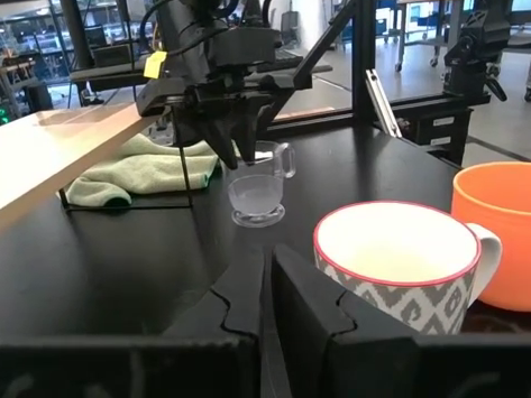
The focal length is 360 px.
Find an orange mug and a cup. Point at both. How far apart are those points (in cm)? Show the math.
Orange mug: pixel (524, 197), depth ≈ 28.7 cm
Cup: pixel (414, 259), depth ≈ 17.9 cm
Offset in the image plane ≈ 14.6 cm
Depth offset = 28.7 − 17.9 = 10.8 cm
Total distance = √(offset in the image plane² + depth offset²) = √(14.6² + 10.8²) = 18.2 cm
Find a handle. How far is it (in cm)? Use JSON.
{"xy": [492, 247], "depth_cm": 21.1}
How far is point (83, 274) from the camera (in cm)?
39.5
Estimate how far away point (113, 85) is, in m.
1.15
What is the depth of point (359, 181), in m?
0.50
